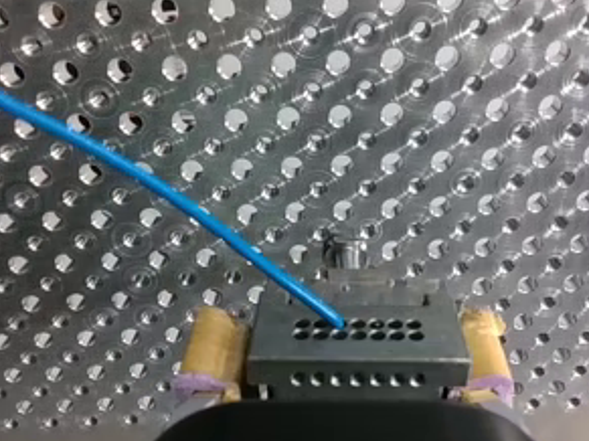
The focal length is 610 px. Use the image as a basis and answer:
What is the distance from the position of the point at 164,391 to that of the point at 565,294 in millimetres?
196

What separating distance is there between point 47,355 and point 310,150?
0.527 ft

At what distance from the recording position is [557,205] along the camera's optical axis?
250mm

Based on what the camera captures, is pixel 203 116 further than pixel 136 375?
No

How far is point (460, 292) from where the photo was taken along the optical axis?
10.67 inches

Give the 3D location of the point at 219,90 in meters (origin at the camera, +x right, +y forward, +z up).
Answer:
(-0.028, 0.236, 0.049)

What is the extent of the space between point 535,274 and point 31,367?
0.24 meters

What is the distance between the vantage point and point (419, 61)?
0.23m

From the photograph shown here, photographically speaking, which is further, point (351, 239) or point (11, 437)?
point (11, 437)

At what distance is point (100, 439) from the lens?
1.042 feet

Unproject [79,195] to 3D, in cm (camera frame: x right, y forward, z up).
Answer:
(-8.8, 25.8, 1.0)

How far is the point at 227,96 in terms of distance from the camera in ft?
0.78

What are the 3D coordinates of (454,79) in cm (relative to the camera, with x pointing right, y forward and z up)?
(6.1, 23.0, 5.3)

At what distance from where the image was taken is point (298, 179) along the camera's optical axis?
0.25 meters

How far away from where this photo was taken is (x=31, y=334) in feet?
0.95

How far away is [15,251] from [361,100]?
161 millimetres

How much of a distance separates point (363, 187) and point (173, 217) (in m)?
0.08

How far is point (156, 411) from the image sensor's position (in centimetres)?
30.8

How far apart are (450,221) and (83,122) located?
0.15 meters

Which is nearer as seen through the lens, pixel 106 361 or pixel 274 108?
pixel 274 108

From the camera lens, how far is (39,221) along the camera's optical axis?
264 mm
